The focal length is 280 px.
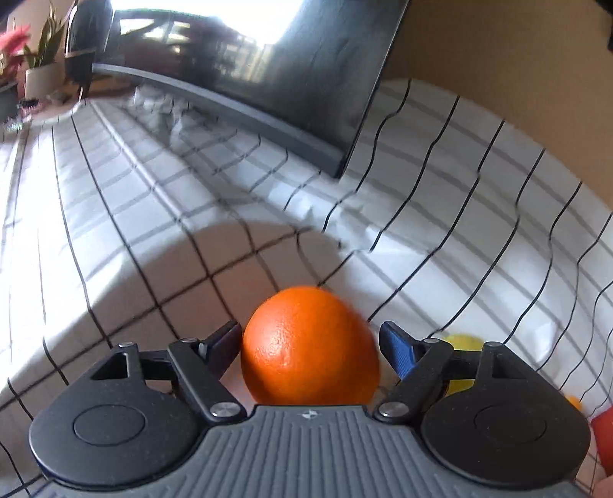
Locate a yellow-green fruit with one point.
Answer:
[461, 344]

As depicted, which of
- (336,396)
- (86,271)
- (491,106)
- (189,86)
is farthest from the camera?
(189,86)

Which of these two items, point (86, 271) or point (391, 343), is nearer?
point (391, 343)

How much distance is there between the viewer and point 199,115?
1.100 feet

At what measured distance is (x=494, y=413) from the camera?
0.048 m

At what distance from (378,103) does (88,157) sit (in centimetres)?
29.7

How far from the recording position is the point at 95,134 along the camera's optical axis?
0.800 ft

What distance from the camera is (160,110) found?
1.131 ft

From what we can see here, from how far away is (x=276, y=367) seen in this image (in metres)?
0.096

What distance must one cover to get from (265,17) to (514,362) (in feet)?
0.813

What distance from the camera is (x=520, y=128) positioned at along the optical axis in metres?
0.186

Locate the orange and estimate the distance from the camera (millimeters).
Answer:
(310, 344), 98 millimeters

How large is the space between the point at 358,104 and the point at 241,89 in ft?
0.354

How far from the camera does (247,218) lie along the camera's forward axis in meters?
0.198

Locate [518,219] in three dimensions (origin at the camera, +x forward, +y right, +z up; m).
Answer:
(0.186, 0.170, 0.031)

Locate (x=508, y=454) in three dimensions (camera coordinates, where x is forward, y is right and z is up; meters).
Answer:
(0.035, 0.039, -0.038)

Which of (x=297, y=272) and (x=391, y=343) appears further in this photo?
(x=297, y=272)

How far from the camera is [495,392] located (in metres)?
0.054

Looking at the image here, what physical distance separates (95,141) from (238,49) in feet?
0.634
